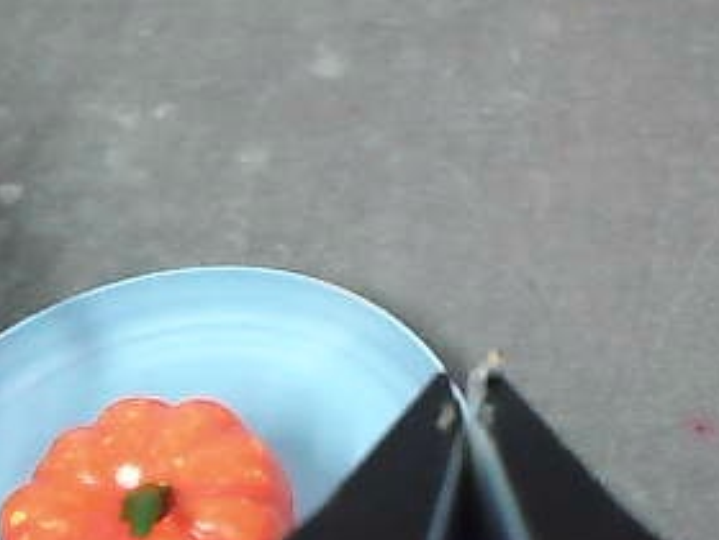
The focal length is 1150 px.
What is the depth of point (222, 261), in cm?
43.9
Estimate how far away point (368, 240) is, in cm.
44.1
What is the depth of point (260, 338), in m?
0.401
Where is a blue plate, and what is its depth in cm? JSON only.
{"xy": [301, 356], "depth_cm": 39.6}
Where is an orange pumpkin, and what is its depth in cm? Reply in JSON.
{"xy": [152, 502], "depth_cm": 30.0}
